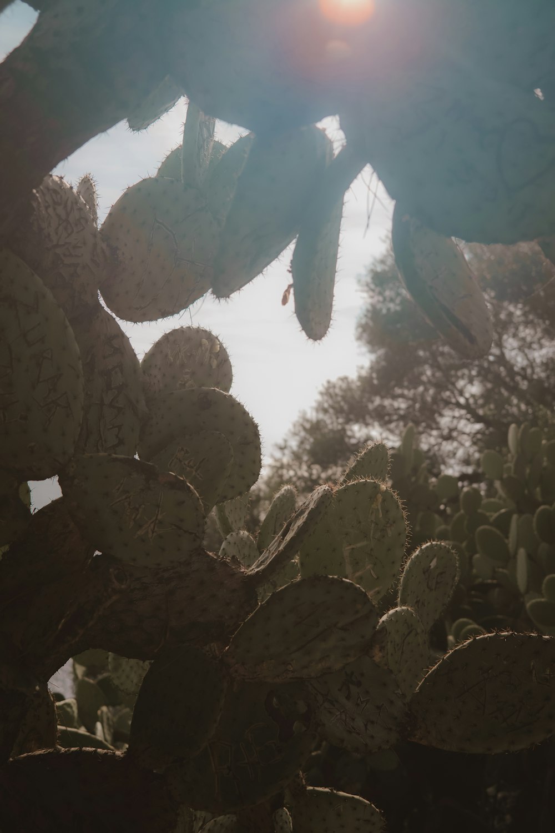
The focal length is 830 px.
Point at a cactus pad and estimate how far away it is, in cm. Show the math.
Location: (303, 631)
Opposite edges: (227, 662), (372, 604)
Span in pixels = sqrt((372 - 227)^2 + (662 - 604)^2) = 156 px
True span: about 27.0 cm
Distance = focal length * true span / span in pixels = 830 * 27.0 / 156 = 143.7 cm
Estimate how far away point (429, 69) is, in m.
1.116
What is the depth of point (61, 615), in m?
1.361
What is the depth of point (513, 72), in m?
1.103
